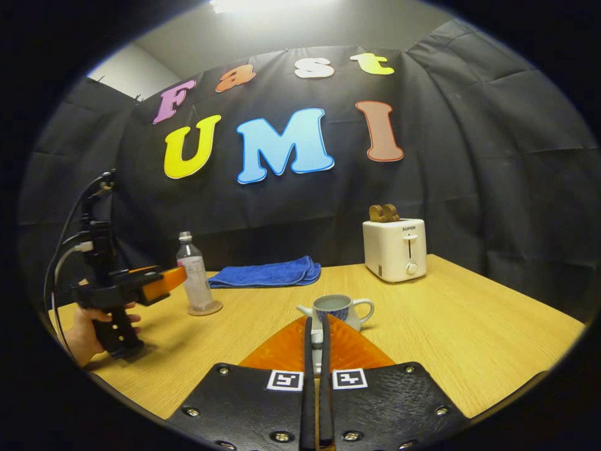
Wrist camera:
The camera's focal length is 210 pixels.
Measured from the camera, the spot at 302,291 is 47.2 cm away.
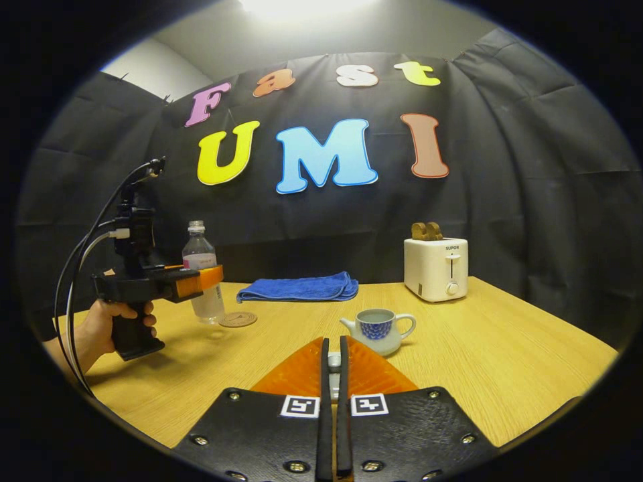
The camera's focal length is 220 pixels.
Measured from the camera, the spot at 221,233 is 75.9 cm away.
